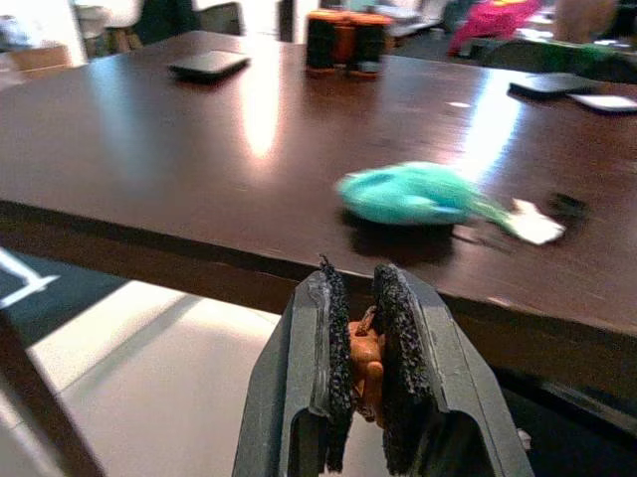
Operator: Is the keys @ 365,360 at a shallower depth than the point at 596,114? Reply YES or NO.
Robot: YES
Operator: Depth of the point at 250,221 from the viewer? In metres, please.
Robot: Roughly 0.303 metres
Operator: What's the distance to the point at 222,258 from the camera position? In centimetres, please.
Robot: Roughly 27.9 centimetres
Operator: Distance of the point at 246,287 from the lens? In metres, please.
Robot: Roughly 0.288 metres
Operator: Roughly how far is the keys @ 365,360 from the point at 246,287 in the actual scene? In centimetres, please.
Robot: Roughly 20.9 centimetres
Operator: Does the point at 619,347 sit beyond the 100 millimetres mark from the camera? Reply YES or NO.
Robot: YES
